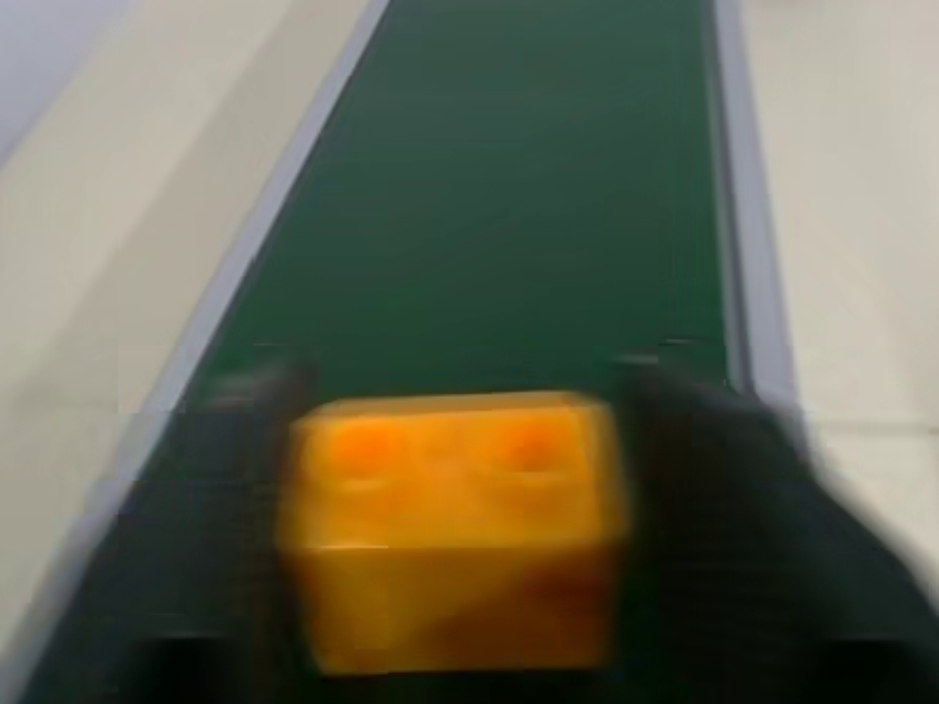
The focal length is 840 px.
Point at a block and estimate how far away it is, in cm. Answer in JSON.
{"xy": [448, 532], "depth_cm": 8.5}
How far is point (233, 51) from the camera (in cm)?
36.7
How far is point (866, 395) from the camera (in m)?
0.201
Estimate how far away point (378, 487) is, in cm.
8.9
